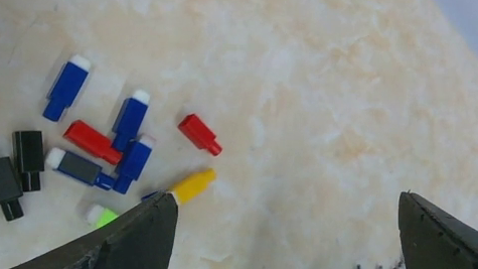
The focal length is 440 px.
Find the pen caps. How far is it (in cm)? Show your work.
Position in the image: (94, 143)
Opposite edges: (69, 127), (120, 160)
Size in pixels = sqrt((120 - 69)**2 + (160 - 127)**2) = 61 px
Actual size ~ 3.4 cm
Distance from the camera = focal length * actual size / size in pixels = 440 * 3.4 / 61 = 24.5 cm
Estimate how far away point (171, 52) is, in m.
0.31
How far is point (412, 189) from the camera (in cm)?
49.2
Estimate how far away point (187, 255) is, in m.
0.30
